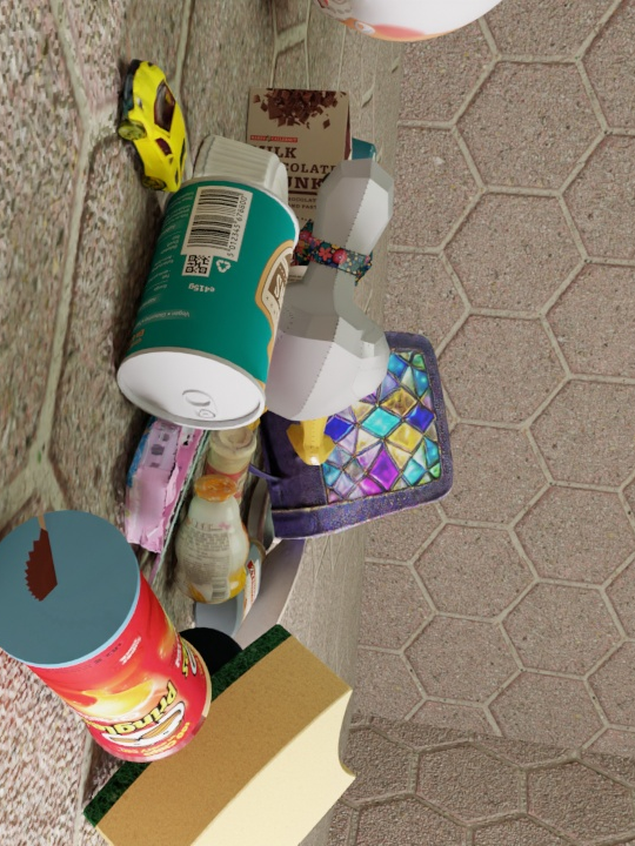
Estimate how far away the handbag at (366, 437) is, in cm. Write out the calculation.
Endpoints: (259, 466), (448, 425)
True size ≈ 20.2 cm
Size in pixels = √((448 - 259)² + (466 - 425)²) = 193 px
Focal length ≈ 1080 px
Depth = focal length × true size / size in pixels = 1080 × 20.2 / 193 = 113.0 cm
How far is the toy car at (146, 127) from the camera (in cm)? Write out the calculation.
Endpoints: (158, 66), (145, 187)
True size ≈ 7.8 cm
Size in pixels = √((158 - 145)² + (187 - 66)²) = 122 px
Depth = focal length × true size / size in pixels = 1080 × 7.8 / 122 = 69.0 cm
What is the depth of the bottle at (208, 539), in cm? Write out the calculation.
Endpoints: (212, 474), (212, 604)
True size ≈ 11.0 cm
Size in pixels = 604 - 474 = 130 px
Depth = focal length × true size / size in pixels = 1080 × 11.0 / 130 = 91.4 cm
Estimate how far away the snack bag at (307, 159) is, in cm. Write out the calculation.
Endpoints: (303, 89), (303, 229)
True size ≈ 13.9 cm
Size in pixels = 229 - 89 = 140 px
Depth = focal length × true size / size in pixels = 1080 × 13.9 / 140 = 107.2 cm
